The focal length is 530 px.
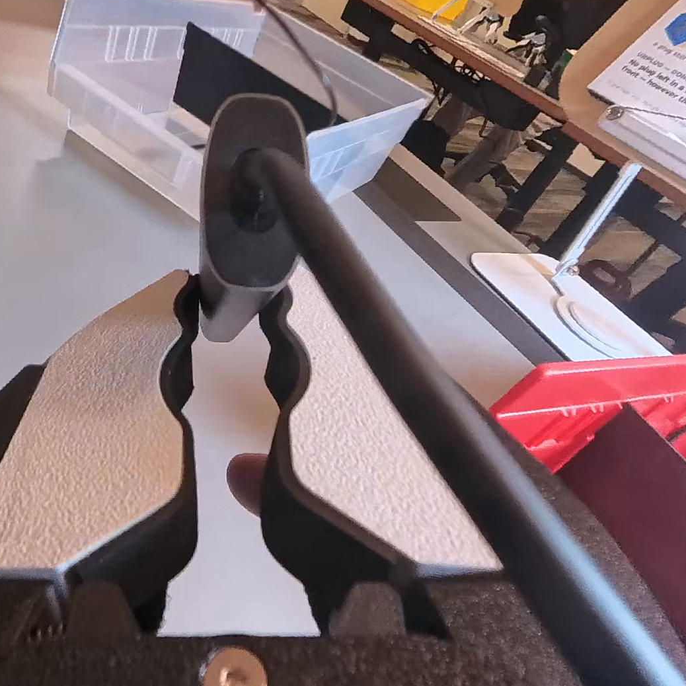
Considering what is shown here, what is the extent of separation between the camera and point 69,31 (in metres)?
0.335

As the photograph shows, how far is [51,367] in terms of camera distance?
0.279ft

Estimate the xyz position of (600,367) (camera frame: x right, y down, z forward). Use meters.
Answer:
(0.101, 0.008, 0.251)

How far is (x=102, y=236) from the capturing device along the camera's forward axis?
12.45 inches

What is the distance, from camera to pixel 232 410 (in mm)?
272

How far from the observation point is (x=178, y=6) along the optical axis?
0.422 m

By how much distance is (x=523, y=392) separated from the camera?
0.752ft

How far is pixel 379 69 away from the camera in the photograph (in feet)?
1.787

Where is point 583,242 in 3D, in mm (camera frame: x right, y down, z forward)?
(222, -101, 576)

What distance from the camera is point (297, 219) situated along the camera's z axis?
66mm

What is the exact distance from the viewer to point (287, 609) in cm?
21.7

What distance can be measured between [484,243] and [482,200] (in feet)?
8.574

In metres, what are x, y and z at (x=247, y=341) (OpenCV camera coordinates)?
(-0.061, -0.002, 0.314)
